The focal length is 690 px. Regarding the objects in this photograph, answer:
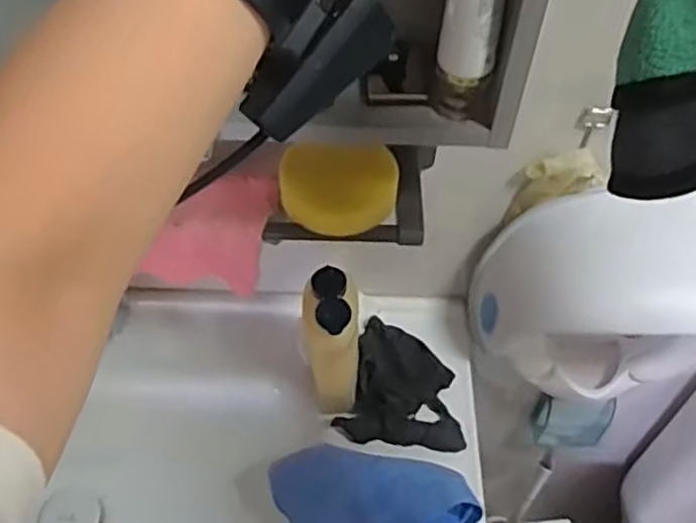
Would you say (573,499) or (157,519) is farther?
(573,499)

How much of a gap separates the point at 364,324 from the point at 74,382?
60.5cm

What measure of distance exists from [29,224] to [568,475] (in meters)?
1.322

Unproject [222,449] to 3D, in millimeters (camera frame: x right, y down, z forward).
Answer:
(-157, 236, 864)

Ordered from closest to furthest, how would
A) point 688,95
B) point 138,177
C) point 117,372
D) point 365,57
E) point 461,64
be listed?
point 138,177
point 688,95
point 365,57
point 461,64
point 117,372

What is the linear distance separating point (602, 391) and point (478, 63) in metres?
0.602

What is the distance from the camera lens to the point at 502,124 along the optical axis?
47.7cm

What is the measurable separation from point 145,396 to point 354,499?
297 millimetres

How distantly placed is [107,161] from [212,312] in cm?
64.4

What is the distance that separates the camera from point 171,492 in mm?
846

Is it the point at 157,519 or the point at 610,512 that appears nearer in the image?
the point at 157,519

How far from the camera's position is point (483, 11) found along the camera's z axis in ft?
1.387

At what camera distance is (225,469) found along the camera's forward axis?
86.4 centimetres

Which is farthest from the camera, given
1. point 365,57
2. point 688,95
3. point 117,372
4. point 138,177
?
point 117,372

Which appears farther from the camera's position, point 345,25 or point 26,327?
point 345,25

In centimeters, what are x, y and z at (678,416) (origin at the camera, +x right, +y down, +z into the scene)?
(51.1, 23.9, 106.6)

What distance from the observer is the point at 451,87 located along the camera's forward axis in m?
0.486

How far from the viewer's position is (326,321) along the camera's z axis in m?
0.620

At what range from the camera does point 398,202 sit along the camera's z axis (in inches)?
23.44

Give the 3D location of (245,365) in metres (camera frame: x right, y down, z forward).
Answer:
(-0.128, 0.131, 0.863)

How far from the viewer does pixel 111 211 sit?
217 millimetres

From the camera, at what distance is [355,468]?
0.692 metres

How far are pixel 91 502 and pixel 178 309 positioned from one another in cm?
24.6
